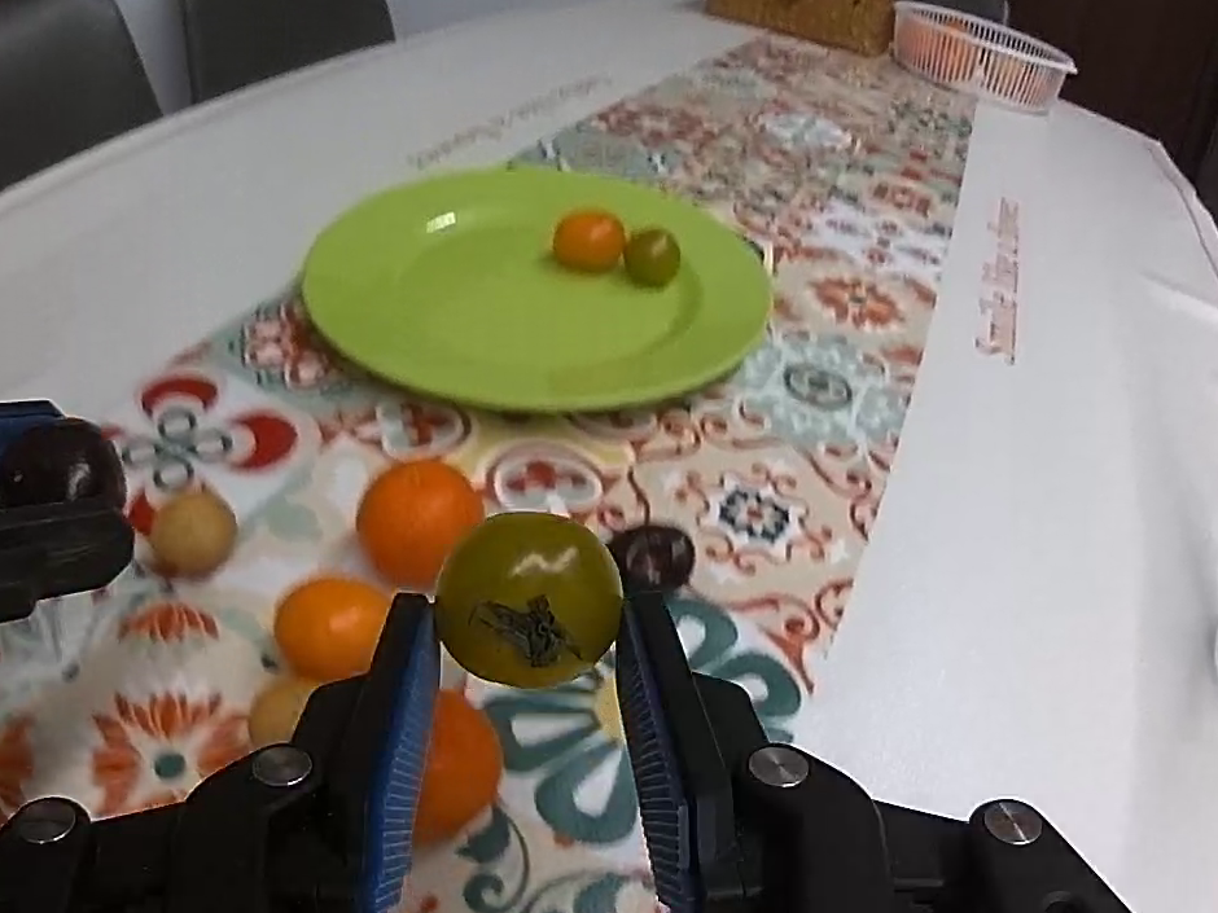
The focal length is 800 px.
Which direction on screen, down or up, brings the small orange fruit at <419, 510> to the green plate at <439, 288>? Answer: up
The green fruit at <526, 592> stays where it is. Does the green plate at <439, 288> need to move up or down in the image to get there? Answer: down
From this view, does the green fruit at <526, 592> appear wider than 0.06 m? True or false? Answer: false
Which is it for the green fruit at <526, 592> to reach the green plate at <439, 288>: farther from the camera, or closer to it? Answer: farther
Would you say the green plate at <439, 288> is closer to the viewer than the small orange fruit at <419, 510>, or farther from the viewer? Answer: farther
